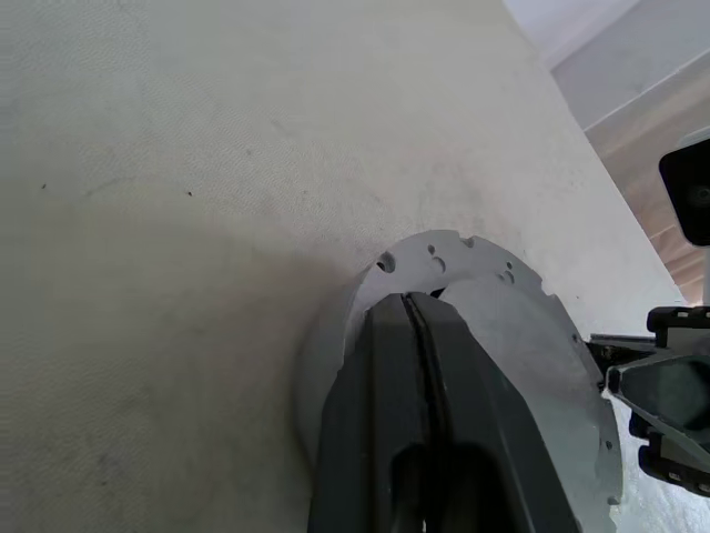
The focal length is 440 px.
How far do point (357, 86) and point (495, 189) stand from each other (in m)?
0.102

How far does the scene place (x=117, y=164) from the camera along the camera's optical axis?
0.335 feet

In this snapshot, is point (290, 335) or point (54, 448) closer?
point (54, 448)

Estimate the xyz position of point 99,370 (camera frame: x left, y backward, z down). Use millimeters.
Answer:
(48, -82, 19)

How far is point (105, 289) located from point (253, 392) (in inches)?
1.52

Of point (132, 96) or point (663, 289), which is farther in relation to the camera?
point (663, 289)

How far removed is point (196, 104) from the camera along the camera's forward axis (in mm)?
126

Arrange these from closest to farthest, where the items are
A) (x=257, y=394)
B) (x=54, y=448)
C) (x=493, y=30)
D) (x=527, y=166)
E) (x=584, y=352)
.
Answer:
(x=54, y=448) → (x=257, y=394) → (x=584, y=352) → (x=527, y=166) → (x=493, y=30)

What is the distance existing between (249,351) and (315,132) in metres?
0.088

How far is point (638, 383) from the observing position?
12.6cm

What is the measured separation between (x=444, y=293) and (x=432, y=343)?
46mm

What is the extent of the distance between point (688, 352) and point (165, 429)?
0.146m

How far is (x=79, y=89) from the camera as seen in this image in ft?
0.340

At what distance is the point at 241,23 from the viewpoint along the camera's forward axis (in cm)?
15.5

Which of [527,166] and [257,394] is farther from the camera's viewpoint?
[527,166]

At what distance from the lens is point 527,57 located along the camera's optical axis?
431 mm

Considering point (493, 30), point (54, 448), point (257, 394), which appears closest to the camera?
point (54, 448)

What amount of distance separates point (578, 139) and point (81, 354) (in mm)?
458

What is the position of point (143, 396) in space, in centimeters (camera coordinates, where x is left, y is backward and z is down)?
(4.1, -8.5, 2.5)

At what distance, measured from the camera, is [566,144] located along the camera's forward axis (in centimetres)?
38.7

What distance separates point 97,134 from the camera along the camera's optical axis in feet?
0.334

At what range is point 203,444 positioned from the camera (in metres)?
0.089

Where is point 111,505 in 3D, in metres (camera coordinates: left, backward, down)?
(0.042, -0.075, 0.041)
